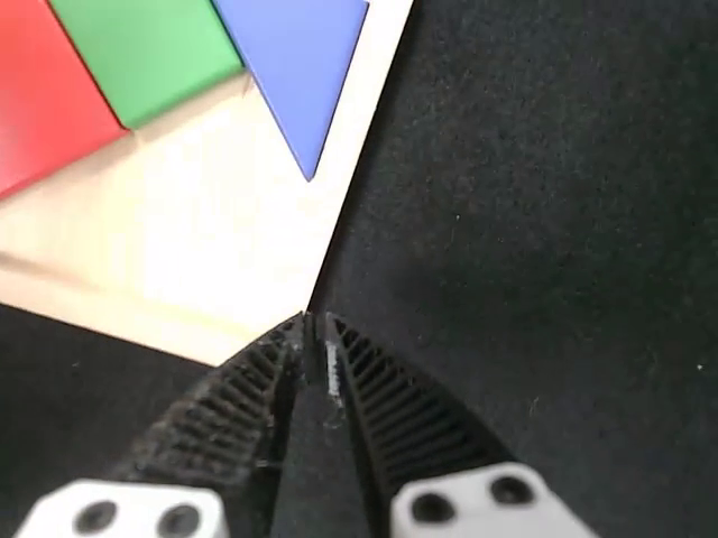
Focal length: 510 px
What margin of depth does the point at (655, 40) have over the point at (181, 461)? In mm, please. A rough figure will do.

60mm.

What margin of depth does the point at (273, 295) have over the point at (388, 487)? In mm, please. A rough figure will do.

80mm.

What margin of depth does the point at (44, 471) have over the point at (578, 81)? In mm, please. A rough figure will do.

28mm.

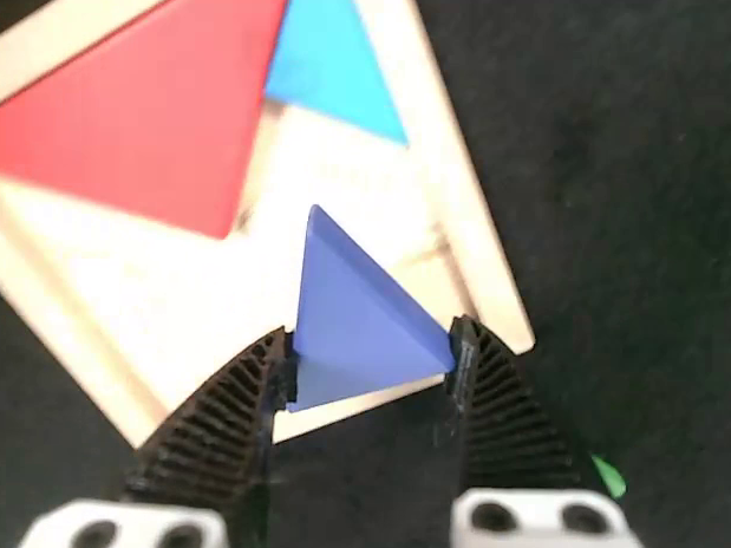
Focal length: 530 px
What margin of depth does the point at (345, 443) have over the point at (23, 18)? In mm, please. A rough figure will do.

60mm.

